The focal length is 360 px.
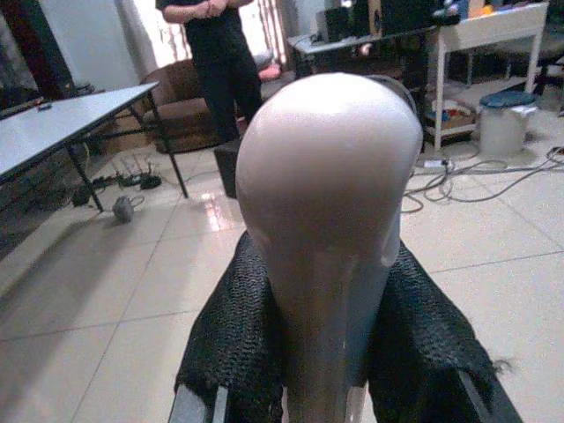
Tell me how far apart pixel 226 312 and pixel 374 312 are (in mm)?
26

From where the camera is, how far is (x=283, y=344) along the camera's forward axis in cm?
6.7

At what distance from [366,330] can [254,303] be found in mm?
21

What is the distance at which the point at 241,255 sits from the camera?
0.071 meters

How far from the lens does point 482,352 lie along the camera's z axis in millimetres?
59

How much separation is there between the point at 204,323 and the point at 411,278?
0.038 m

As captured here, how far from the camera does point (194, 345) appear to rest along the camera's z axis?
0.060 metres

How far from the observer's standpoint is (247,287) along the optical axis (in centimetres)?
6.4

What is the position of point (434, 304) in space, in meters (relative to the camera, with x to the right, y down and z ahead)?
(0.026, 0.016, 0.062)

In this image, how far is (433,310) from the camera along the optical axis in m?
0.061

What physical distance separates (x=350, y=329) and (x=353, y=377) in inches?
0.70

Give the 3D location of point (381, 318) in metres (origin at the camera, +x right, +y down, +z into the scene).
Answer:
(0.018, 0.020, 0.068)

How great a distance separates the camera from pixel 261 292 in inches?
2.48

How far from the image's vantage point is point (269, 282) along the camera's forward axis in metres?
0.064

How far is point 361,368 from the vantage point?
2.85 inches

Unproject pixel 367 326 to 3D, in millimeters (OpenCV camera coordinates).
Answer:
(14, 20, 64)
